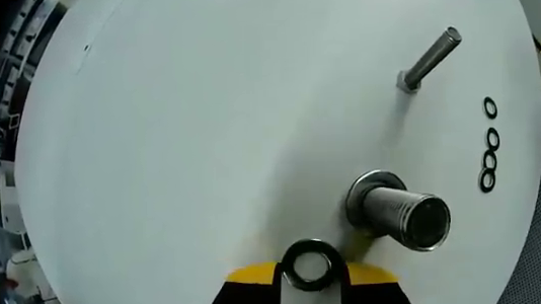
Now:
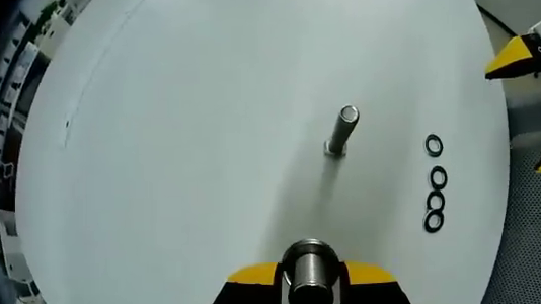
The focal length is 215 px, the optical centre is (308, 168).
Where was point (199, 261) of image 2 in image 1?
[228, 192]
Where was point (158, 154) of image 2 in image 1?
[198, 64]
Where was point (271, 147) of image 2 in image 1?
[341, 68]
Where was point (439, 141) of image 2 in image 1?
[494, 105]
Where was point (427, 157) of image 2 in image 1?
[484, 117]
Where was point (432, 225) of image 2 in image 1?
[485, 184]
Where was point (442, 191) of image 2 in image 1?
[495, 152]
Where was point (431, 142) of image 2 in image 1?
[488, 104]
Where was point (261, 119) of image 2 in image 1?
[332, 40]
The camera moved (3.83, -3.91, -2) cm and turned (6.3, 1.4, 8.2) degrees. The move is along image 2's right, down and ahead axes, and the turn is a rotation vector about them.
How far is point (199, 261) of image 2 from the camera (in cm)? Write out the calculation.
In image 1: (228, 192)
Lens distortion: too large to triangulate
Depth ≈ 14.5 cm
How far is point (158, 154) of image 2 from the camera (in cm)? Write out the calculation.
In image 1: (198, 64)
Lens distortion: too large to triangulate
Depth ≈ 15.9 cm
